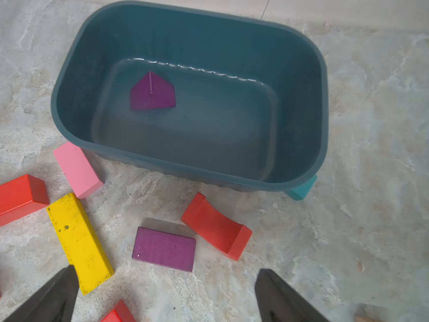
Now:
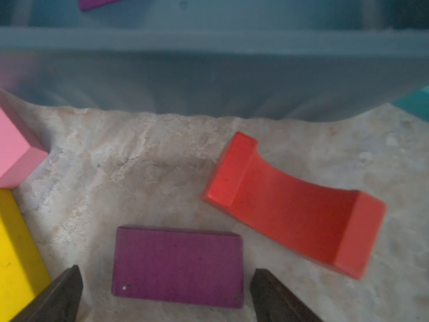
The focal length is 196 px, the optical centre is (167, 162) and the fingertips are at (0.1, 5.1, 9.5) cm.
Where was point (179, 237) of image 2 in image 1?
[167, 235]
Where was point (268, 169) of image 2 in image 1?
[212, 210]
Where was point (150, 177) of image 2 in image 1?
[156, 204]
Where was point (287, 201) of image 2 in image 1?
[218, 226]
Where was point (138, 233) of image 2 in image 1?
[148, 231]
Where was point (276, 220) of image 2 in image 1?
[212, 233]
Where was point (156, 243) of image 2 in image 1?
[155, 237]
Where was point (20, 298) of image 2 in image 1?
[91, 251]
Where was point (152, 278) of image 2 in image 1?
[152, 252]
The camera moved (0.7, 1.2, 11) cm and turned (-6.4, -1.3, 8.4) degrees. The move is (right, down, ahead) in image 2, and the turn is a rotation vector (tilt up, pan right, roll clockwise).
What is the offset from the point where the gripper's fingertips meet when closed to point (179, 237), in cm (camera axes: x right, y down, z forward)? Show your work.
Match in image 1: (167, 235)
Lens distortion: small, but non-square pixels can throw off triangulation
Depth by eye: about 9.2 cm
Right of the camera: about 0.6 cm
Down from the camera: about 3.3 cm
Offset = (right, down, depth) - fingertips = (0.6, 3.3, 9.2) - (0.1, 5.1, 9.5) = (0.5, -1.8, -0.3) cm
Between the fingers? maybe
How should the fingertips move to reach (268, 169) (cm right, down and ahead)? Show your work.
Match in image 1: (212, 210)
Lens distortion: small
Without the rotation = (212, 210) rotated by (6.4, 1.3, -8.4) degrees = (221, 180)
Disparity in x = 221 - 268 = -47 px
Pixels from centre = 221 - 167 = 54 px
Depth = (focal length * move right - pixels from centre * move ahead) / disparity = (196 * 0.7 - 54 * 11) / (-47) = (137.2 - 594) / (-47) = -456.8 / (-47) = 9.7 cm
Right of the camera = (x - centre x) * depth / focal length = (268 - 167) * 9.7 / 196 = 5.0 cm
Down from the camera = (y - centre y) * depth / focal length = (169 - 162) * 9.7 / 196 = 0.3 cm
Offset = (right, down, depth) - fingertips = (5.0, 0.3, 9.7) - (0.1, 5.1, 9.5) = (4.9, -4.8, 0.2) cm
Between the fingers? no
